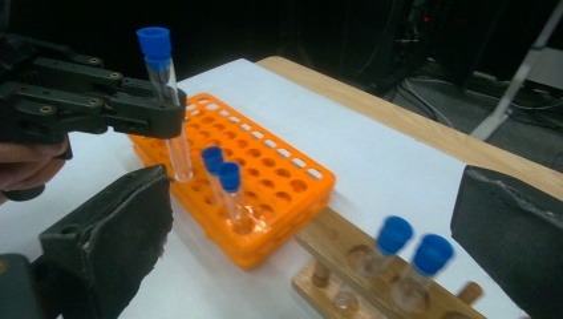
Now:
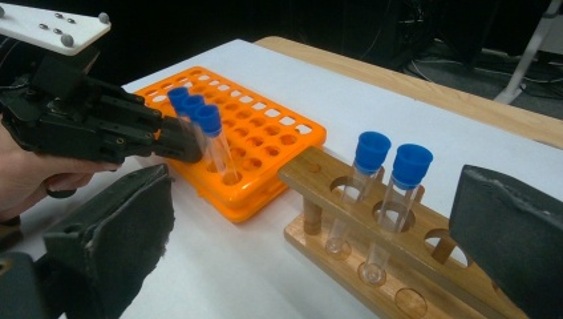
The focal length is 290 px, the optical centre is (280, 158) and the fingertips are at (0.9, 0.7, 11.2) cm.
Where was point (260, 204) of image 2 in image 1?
[270, 250]
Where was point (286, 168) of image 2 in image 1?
[301, 229]
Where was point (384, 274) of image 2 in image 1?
out of view
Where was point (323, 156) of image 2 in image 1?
[340, 220]
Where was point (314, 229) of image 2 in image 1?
[322, 283]
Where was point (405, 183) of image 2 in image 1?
[423, 271]
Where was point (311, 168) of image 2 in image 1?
[327, 233]
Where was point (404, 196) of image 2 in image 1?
[422, 279]
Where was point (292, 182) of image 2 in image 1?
[307, 245]
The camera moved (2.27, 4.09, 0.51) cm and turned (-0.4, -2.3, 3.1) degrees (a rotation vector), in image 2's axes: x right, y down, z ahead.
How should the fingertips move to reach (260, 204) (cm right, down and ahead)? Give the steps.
In image 1: (270, 250)
Lens distortion: small
With the camera's turn undone = (270, 250) rotated by (0.4, 2.3, -3.1) degrees = (287, 248)
Disparity in y = 248 - 204 = 44 px
Pixels from centre = 248 - 158 = 90 px
Depth = (focal length * move down - pixels from centre * move ahead) / disparity = (290 * 4.09 - 90 * 0.51) / 44 = (1186.1 - 45.9) / 44 = 1140.2 / 44 = 25.9 cm
Right of the camera = (x - centre x) * depth / focal length = (260 - 280) * 25.9 / 290 = -1.8 cm
Down from the camera = (y - centre y) * depth / focal length = (204 - 158) * 25.9 / 290 = 4.1 cm
From the fingertips = (right, down, depth) - fingertips = (-1.8, 4.1, 25.9) - (0.9, 0.7, 11.2) = (-2.7, 3.4, 14.7) cm
Between the fingers? no
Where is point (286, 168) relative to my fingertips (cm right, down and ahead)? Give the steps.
In image 1: (301, 229)
Lens distortion: small
With the camera's turn undone = (301, 229) rotated by (0.4, 2.3, -3.1) degrees = (316, 226)
Disparity in y = 226 - 168 = 58 px
Pixels from centre = 226 - 158 = 68 px
Depth = (focal length * move down - pixels from centre * move ahead) / disparity = (290 * 4.09 - 68 * 0.51) / 58 = (1186.1 - 34.68) / 58 = 1151.42 / 58 = 19.9 cm
Right of the camera = (x - centre x) * depth / focal length = (286 - 280) * 19.9 / 290 = 0.4 cm
Down from the camera = (y - centre y) * depth / focal length = (168 - 158) * 19.9 / 290 = 0.7 cm
From the fingertips = (right, down, depth) - fingertips = (0.4, 0.7, 19.9) - (0.9, 0.7, 11.2) = (-0.5, 0.0, 8.7) cm
Between the fingers? no
